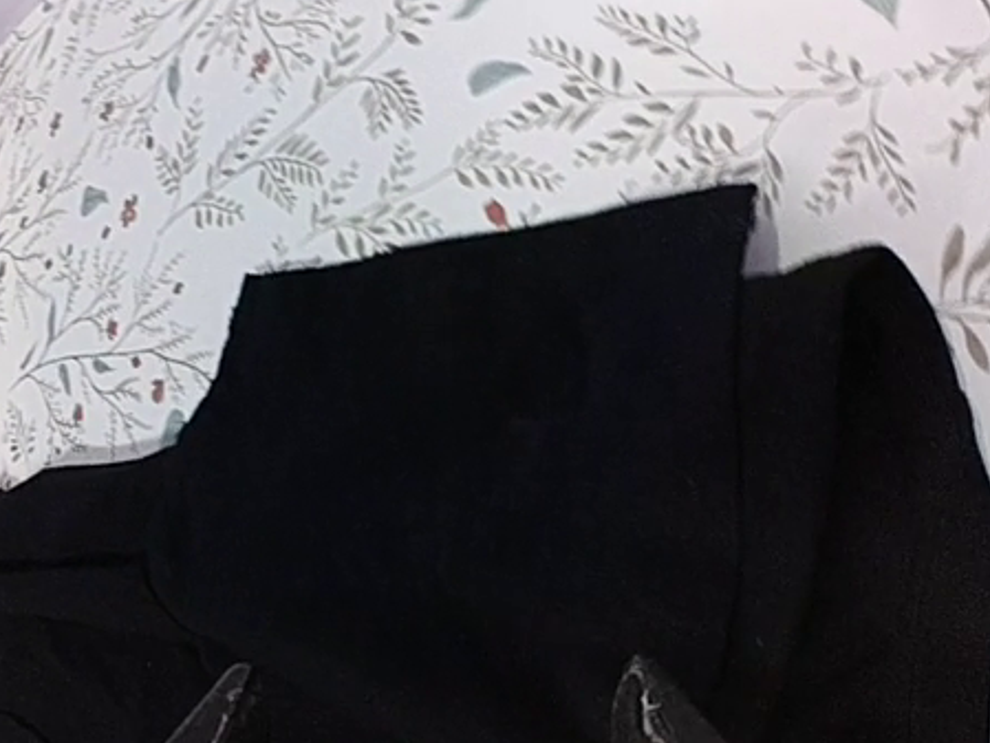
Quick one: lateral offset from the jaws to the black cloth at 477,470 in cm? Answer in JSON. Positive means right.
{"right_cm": 1.2}
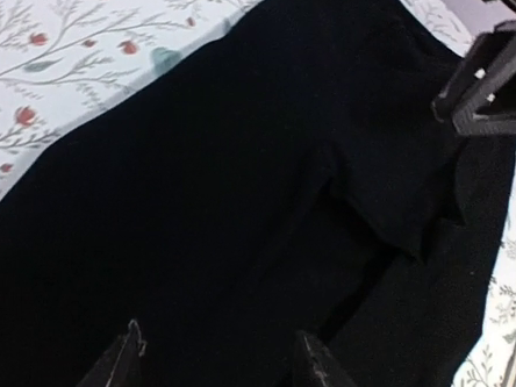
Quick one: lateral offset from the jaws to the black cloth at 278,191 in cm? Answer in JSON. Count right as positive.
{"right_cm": 3.4}
